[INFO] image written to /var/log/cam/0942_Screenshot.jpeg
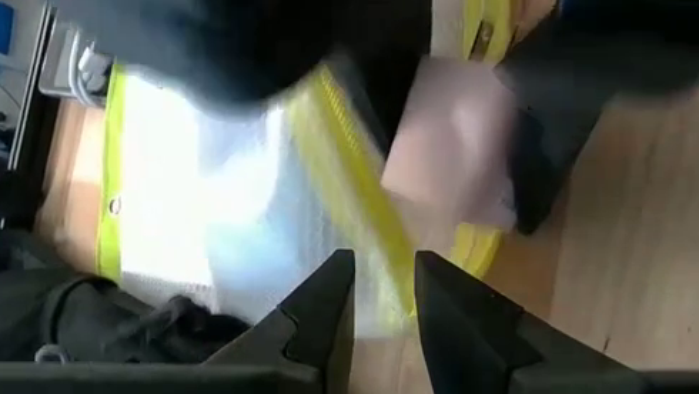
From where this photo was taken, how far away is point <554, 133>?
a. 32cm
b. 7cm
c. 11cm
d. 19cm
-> c. 11cm
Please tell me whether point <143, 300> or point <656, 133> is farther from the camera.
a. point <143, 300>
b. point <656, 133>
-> a. point <143, 300>
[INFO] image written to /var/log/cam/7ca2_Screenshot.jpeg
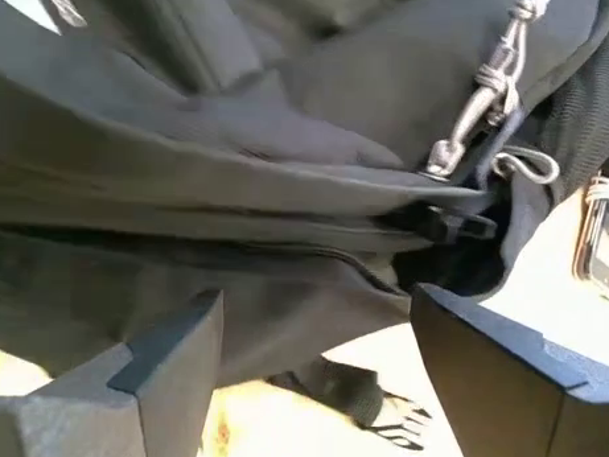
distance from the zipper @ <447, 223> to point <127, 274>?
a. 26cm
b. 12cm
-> b. 12cm
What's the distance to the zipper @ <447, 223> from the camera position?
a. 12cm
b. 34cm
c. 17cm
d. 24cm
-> c. 17cm
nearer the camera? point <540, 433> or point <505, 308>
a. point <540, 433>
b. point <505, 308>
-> a. point <540, 433>
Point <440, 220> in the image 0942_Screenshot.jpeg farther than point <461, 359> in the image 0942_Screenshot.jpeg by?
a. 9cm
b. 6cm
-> a. 9cm
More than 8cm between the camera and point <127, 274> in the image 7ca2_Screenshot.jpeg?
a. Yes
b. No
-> a. Yes
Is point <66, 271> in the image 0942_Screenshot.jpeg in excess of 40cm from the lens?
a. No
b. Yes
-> a. No
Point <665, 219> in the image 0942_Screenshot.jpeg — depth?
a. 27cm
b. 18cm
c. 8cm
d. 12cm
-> d. 12cm
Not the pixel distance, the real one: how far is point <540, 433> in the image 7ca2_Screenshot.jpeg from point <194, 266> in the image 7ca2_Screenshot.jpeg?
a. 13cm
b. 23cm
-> a. 13cm
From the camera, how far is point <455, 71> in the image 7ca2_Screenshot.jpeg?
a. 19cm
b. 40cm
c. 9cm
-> a. 19cm
